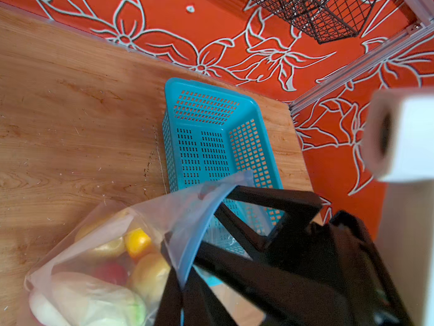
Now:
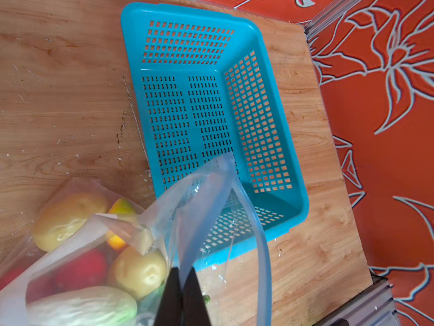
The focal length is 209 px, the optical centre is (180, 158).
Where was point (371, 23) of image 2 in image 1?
[339, 109]
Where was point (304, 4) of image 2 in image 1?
[289, 89]
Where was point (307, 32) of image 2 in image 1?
[291, 109]
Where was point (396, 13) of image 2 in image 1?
[355, 105]
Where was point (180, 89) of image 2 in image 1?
[194, 140]
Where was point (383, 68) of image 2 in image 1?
[350, 143]
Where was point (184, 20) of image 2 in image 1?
[206, 92]
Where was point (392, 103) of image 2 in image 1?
[359, 171]
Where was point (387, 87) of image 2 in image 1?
[354, 158]
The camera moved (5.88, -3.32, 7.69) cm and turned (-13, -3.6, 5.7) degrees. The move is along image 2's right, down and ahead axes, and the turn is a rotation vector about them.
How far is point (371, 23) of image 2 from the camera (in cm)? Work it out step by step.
Match in image 1: (339, 109)
Lens distortion: small, but non-square pixels can throw off triangulation
Depth by eye ~ 55.5 cm
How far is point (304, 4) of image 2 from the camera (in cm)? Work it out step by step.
Match in image 1: (289, 89)
Lens distortion: small, but non-square pixels can throw off triangulation
Depth by eye ~ 59.3 cm
